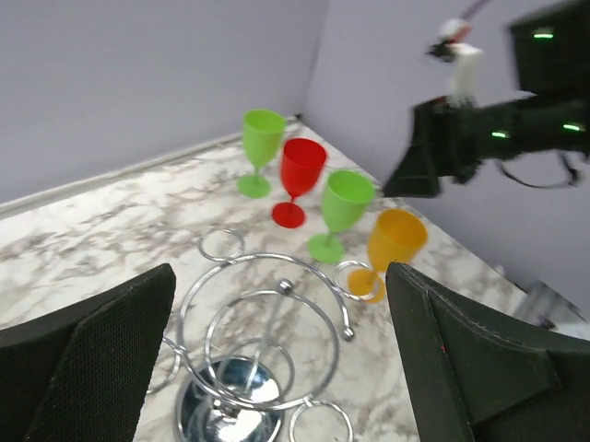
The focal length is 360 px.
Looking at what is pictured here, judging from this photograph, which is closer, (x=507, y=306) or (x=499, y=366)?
(x=499, y=366)

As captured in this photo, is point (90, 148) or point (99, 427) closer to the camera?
point (99, 427)

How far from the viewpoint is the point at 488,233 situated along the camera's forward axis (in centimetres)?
81.0

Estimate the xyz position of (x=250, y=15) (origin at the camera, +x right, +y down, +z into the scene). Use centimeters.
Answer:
(-9.8, -43.1, 73.3)

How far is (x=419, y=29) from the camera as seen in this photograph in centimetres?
73.7

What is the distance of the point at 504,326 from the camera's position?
8.0cm

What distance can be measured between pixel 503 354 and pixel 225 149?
85.1 cm

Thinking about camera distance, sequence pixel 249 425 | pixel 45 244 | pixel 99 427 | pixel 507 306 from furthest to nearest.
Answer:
pixel 507 306 → pixel 45 244 → pixel 249 425 → pixel 99 427

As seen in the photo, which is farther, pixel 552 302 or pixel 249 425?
pixel 552 302

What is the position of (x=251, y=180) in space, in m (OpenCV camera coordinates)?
(-0.105, -0.102, 0.803)

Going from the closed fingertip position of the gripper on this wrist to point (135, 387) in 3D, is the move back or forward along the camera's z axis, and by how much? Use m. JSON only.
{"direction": "back", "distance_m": 0.039}

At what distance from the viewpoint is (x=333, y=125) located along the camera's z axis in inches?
39.73

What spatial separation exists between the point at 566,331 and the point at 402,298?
774 mm

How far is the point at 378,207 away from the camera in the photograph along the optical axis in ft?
2.754

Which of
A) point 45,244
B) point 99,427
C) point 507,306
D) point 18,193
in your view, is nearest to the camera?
point 99,427

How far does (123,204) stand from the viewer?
682 millimetres

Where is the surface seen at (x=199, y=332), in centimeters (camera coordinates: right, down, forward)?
(-14.9, 16.2, 54.5)

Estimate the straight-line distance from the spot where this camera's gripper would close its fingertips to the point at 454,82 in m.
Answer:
0.331

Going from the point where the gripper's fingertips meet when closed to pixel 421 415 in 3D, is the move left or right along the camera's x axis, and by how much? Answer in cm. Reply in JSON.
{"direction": "right", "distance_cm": 4.5}

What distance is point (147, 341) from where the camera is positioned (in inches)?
4.68

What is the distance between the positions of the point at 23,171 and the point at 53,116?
0.115m

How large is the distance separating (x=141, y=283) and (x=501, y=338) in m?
0.102

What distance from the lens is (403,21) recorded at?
75.4 centimetres

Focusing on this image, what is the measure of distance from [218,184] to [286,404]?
1.530ft

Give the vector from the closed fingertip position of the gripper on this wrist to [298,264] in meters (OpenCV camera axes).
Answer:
(0.007, 0.054, 0.525)

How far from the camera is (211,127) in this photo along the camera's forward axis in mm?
864

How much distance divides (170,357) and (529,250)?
730 mm
